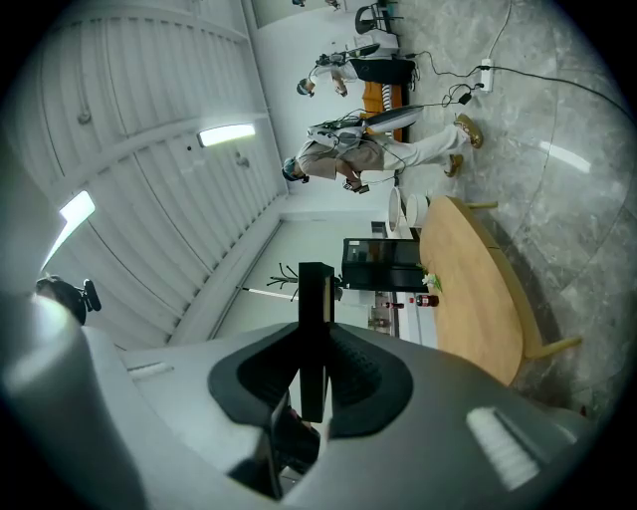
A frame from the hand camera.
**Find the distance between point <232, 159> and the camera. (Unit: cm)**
Point <232, 159> sits about 212.2 cm away.

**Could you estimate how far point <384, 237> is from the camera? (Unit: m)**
I'd estimate 2.528 m.

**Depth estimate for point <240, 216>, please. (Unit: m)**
That's 2.524 m.

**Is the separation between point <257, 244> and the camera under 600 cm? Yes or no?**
yes

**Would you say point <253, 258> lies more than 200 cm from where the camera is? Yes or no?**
yes

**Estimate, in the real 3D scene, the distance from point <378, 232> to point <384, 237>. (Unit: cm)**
Around 16.1 cm, point to point.

